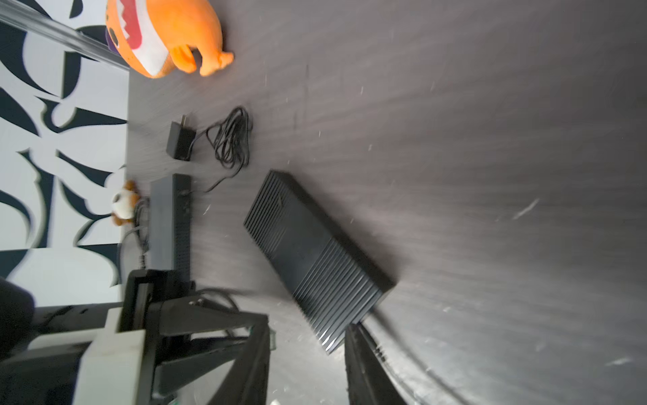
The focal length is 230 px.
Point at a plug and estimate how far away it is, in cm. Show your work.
Location: (180, 135)
Endpoints: (168, 135), (193, 140)
Apparent size = √((193 − 168)² + (140 − 135)²) = 25 px
True size ≈ 3.9 cm
Distance = focal length × true size ÷ apparent size = 230 × 3.9 ÷ 25 = 35.9 cm
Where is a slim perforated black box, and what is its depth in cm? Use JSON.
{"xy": [335, 283], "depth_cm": 16.8}
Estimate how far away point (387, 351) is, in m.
0.169
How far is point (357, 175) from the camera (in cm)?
19.0
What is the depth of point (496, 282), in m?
0.132
